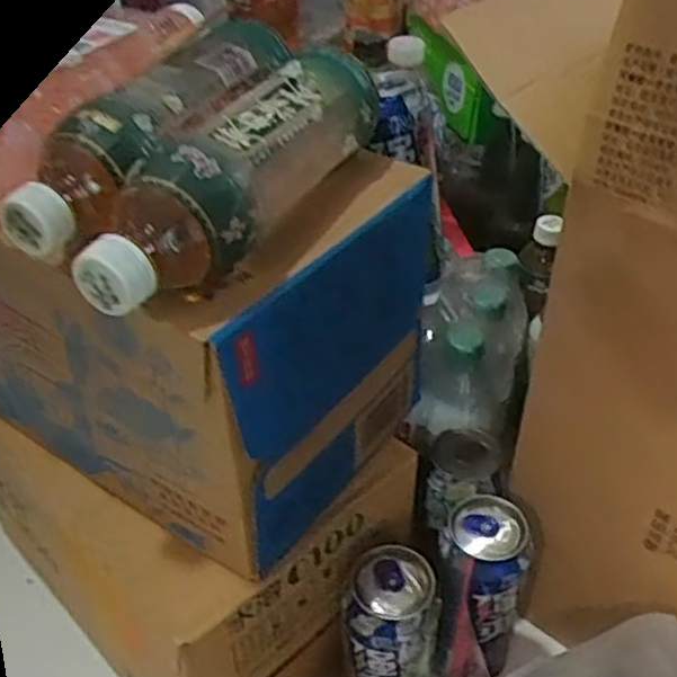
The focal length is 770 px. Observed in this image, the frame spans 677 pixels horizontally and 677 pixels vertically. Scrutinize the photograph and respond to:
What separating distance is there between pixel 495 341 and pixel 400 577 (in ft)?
0.68

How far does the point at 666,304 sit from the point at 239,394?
0.779 feet

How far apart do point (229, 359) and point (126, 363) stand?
2.80 inches

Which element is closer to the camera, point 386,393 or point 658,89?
point 658,89

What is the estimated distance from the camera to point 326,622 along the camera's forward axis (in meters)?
0.54

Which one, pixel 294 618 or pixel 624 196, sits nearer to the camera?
pixel 624 196

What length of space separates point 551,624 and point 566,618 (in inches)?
0.94

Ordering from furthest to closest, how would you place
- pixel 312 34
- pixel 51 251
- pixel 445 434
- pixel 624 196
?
pixel 312 34 → pixel 445 434 → pixel 624 196 → pixel 51 251

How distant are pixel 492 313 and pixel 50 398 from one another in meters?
0.34

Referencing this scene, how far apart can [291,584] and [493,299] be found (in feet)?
0.93

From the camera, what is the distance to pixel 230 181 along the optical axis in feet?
1.10

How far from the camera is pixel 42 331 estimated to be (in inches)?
17.37

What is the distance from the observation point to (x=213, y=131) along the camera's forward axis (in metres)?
0.36

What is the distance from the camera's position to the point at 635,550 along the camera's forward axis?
516 mm

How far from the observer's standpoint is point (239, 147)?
35.3cm

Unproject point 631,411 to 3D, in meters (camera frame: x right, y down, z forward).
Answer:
(0.178, 0.045, 0.467)

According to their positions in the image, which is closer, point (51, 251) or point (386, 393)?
point (51, 251)

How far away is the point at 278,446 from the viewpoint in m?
0.41

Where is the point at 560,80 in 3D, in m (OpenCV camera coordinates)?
(0.136, -0.158, 0.470)

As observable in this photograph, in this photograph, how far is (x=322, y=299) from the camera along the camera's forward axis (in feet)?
1.30

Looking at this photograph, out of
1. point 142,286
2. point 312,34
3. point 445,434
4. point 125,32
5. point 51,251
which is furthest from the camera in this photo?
point 312,34

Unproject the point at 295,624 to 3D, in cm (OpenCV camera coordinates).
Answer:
(-2.8, 18.9, 51.2)

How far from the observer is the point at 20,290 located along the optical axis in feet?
1.40
